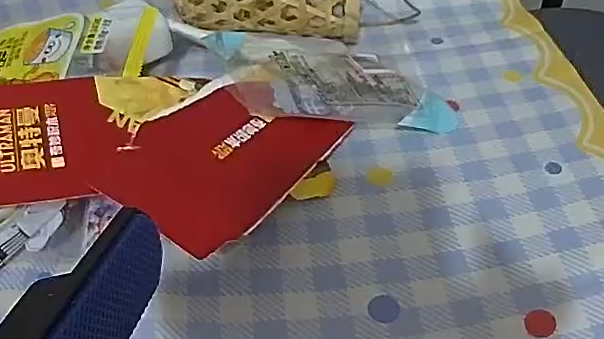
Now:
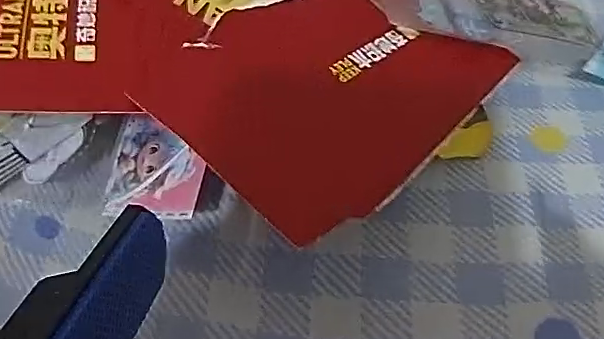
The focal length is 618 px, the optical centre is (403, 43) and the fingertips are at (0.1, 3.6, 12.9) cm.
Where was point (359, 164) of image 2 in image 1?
[234, 209]
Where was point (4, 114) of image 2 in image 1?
[12, 207]
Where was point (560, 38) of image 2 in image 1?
[382, 104]
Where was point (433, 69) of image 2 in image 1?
[284, 142]
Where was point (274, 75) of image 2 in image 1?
[177, 160]
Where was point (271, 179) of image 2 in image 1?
[183, 228]
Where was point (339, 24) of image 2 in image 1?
[217, 120]
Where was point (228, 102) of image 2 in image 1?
[150, 182]
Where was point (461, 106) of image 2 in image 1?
[304, 165]
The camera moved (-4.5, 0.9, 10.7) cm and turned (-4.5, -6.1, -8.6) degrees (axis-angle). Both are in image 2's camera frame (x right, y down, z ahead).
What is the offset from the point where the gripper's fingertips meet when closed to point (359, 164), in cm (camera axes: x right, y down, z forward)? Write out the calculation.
Same point in image 1: (234, 209)
Lens distortion: too large to triangulate
Depth ~ 17.3 cm
Right of the camera = (x - centre x) * depth / focal length = (359 - 403) * 17.3 / 618 = -1.2 cm
Down from the camera = (y - centre y) * depth / focal length = (164 - 43) * 17.3 / 618 = 3.4 cm
From the fingertips = (right, down, depth) - fingertips = (-1.2, 3.4, 17.3) - (0.1, 3.6, 12.9) = (-1.3, -0.2, 4.4) cm
Would closing now pinch that exact spot? no
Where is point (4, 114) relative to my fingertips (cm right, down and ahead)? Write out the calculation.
Same point in image 1: (12, 207)
Lens distortion: too large to triangulate
Depth ~ 14.3 cm
Right of the camera ~ -10.9 cm
Down from the camera ~ 1.9 cm
From the fingertips = (right, down, depth) - fingertips = (-10.9, 1.9, 14.3) - (0.1, 3.6, 12.9) = (-11.0, -1.7, 1.4) cm
Would closing now pinch that exact spot? no
